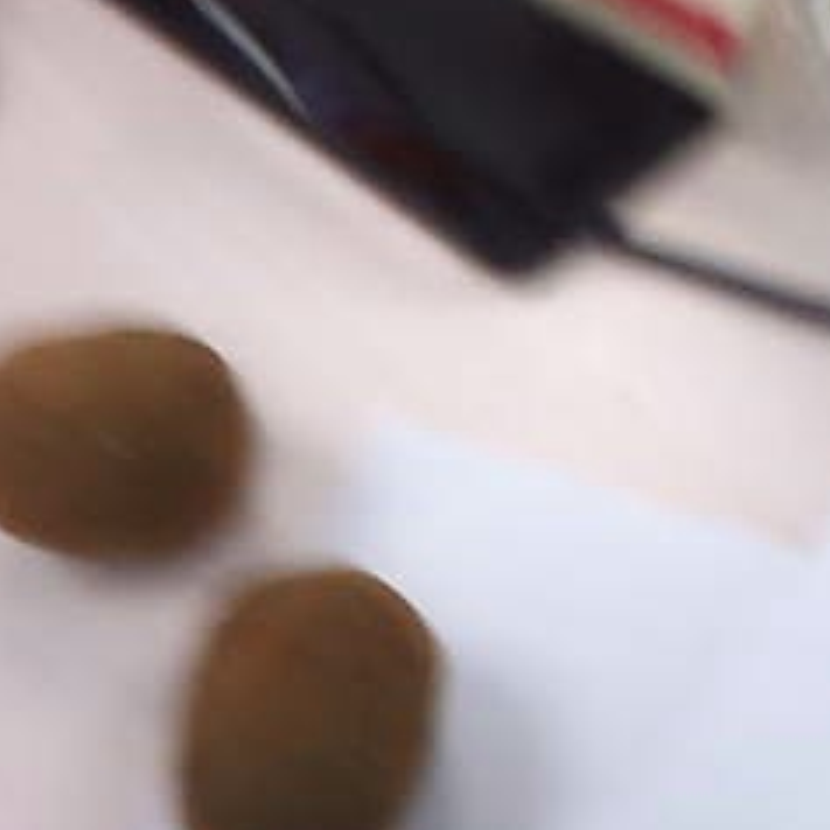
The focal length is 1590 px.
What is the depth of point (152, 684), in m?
0.40
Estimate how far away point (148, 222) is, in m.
0.48
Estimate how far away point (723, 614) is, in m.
0.40
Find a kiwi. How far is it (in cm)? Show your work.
Location: (309, 712)
Edge pixels: (185, 708), (428, 743)
Apparent size = sqrt((428 - 185)^2 + (743 - 708)^2) = 246 px
Physical size: about 5.2 cm
Depth = focal length * physical size / apparent size = 1590 * 5.2 / 246 = 33.6 cm
